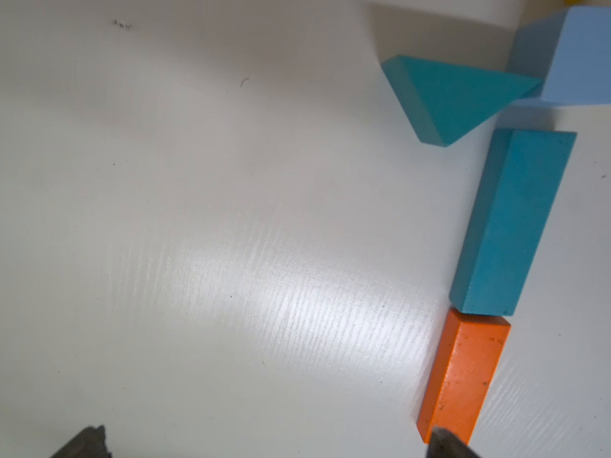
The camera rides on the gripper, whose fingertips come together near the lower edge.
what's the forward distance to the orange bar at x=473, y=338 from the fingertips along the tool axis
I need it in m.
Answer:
0.085 meters
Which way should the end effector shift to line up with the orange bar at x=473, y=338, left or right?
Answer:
Right
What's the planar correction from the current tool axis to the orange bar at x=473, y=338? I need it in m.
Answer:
Right: 0.118 meters; down: 0.033 meters
